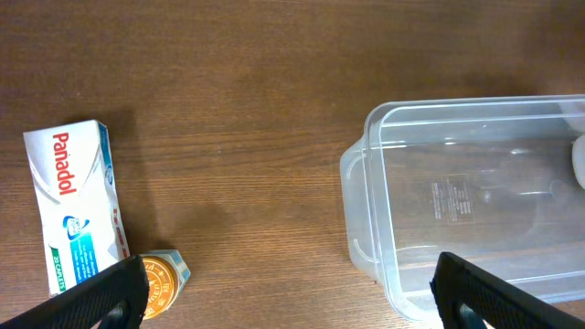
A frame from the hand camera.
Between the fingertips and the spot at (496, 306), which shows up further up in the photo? the fingertips
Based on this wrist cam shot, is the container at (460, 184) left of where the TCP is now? no
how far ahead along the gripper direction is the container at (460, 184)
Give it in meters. 0.187
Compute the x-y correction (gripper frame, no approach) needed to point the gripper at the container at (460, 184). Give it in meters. right 0.167 / down 0.075
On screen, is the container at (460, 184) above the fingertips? yes
